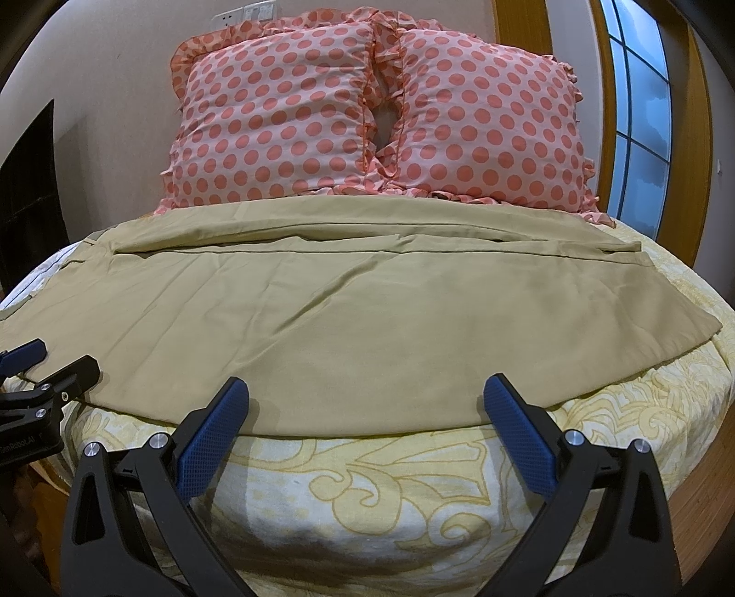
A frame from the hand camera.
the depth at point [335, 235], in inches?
10.8 inches
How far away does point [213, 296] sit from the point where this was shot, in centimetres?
18.4 centimetres
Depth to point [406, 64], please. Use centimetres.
40.7 centimetres
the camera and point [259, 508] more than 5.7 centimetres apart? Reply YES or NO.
YES
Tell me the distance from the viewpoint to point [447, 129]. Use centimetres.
40.0 centimetres
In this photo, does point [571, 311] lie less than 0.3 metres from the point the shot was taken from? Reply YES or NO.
YES
